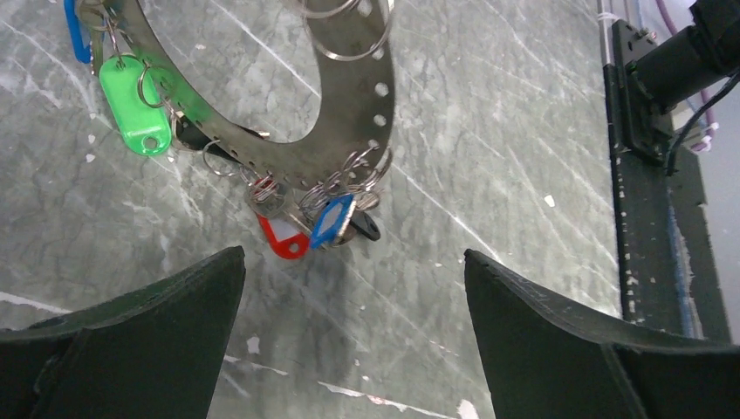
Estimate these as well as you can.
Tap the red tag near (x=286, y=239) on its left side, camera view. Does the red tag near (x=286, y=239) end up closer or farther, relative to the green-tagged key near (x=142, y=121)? Farther
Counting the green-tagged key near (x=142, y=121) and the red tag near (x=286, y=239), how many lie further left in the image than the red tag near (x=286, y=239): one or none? One
